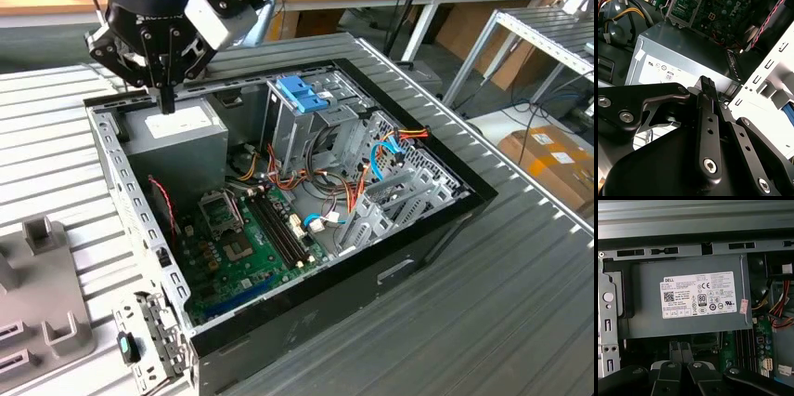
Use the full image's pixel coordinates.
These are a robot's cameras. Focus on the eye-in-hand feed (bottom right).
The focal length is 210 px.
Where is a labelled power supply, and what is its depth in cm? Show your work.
Pixel: (688, 301)
Edge pixels: (614, 294), (748, 284)
Span in pixels = sqrt((748 - 614)^2 + (294 - 284)^2) = 134 px
Physical span: about 13.6 cm
Distance from the camera = focal length * physical span / span in pixels = 210 * 13.6 / 134 = 21.3 cm
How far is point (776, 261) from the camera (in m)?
0.221
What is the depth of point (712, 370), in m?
0.110
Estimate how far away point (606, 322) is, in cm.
19.8
